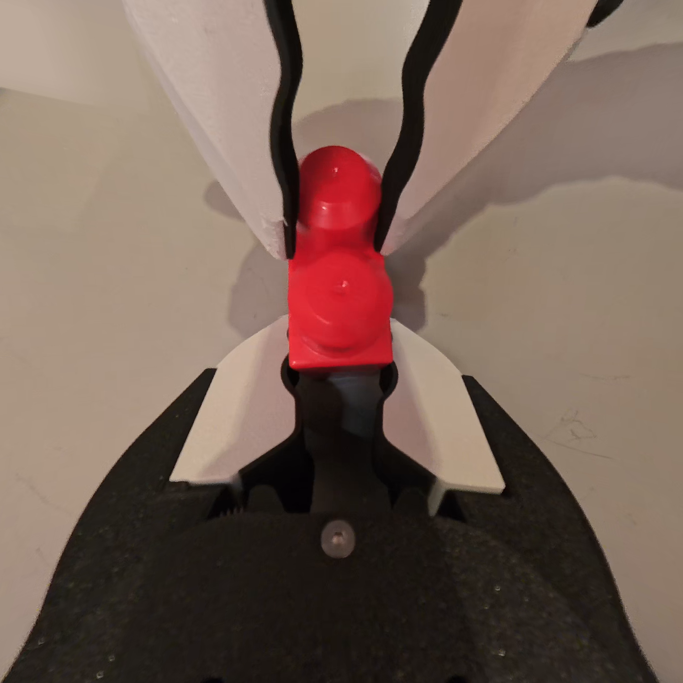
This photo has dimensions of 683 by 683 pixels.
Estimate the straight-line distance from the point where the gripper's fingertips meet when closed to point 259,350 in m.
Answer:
0.053

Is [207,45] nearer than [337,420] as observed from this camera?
Yes

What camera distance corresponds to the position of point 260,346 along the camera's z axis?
103 millimetres

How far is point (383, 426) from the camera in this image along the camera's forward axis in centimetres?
7.5

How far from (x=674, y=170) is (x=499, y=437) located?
0.222 meters

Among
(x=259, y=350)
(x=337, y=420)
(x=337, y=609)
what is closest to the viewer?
(x=337, y=609)

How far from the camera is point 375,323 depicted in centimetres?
7.3

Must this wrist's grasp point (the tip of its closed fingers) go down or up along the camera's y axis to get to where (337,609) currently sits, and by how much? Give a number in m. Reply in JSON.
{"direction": "down", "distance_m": 0.049}

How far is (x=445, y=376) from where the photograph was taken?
0.303 feet

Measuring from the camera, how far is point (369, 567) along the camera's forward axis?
0.046 meters

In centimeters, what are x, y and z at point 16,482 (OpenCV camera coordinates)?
(-14.6, 6.4, 12.9)

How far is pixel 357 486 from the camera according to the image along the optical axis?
0.437 ft

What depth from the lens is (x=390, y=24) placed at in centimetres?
18.4

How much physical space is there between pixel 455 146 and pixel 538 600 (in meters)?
0.081

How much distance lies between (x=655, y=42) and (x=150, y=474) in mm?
355

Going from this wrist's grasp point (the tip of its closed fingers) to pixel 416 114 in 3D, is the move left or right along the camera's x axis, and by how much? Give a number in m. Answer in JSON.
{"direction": "right", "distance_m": 0.016}

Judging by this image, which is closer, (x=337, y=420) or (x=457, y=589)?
(x=457, y=589)

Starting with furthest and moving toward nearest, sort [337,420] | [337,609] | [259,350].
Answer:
[337,420], [259,350], [337,609]

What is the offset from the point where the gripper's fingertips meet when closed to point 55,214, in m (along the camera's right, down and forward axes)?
(-0.153, -0.059, 0.010)

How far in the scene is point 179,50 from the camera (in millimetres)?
47

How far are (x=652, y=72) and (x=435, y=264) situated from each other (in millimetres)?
198

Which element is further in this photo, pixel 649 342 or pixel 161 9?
pixel 649 342

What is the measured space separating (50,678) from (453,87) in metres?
0.106

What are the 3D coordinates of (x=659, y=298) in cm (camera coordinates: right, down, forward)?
(17.2, -2.3, 15.5)

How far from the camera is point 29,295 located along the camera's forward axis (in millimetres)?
145

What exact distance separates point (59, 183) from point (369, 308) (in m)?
0.199

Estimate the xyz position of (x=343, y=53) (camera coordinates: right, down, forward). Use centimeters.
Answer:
(0.1, -17.9, 17.8)
